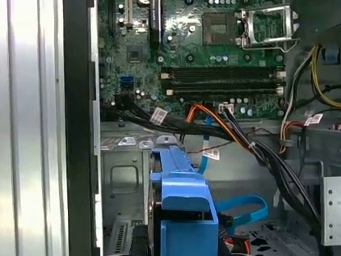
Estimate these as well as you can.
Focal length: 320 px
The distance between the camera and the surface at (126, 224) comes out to forty-two centimetres.
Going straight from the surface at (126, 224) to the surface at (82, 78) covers twenty-three centimetres.
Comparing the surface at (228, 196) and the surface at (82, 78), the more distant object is the surface at (228, 196).
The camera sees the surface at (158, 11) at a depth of thirty-four centimetres.
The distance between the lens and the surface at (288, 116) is forty-two centimetres.
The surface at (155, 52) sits forty-one centimetres from the camera.
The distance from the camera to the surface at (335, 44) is forty-one centimetres.
